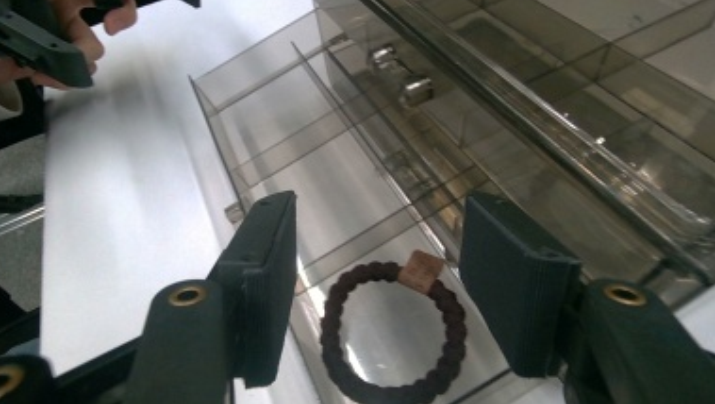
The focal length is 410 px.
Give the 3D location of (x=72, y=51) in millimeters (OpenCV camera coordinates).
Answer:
(-136, -72, 190)

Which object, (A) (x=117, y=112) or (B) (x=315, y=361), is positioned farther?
(A) (x=117, y=112)

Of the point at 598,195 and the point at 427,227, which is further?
the point at 427,227

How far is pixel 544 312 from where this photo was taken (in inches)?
2.91

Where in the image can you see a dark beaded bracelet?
(389, 338)

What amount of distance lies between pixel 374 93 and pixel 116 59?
276 mm

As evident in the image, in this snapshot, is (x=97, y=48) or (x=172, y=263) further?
(x=97, y=48)

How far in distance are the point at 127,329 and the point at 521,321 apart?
20.7cm

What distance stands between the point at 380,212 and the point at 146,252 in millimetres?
140

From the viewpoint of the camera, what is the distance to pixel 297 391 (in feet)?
0.604

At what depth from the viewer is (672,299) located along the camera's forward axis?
0.318 feet

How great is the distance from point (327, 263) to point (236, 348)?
0.146 m

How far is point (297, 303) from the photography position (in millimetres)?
208

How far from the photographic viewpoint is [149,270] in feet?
0.756

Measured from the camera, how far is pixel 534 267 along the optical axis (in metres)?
0.072

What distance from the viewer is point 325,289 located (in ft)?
0.690

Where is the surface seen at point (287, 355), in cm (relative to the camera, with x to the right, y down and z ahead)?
(-3.3, 7.3, 19.4)

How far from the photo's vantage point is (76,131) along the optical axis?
1.023ft
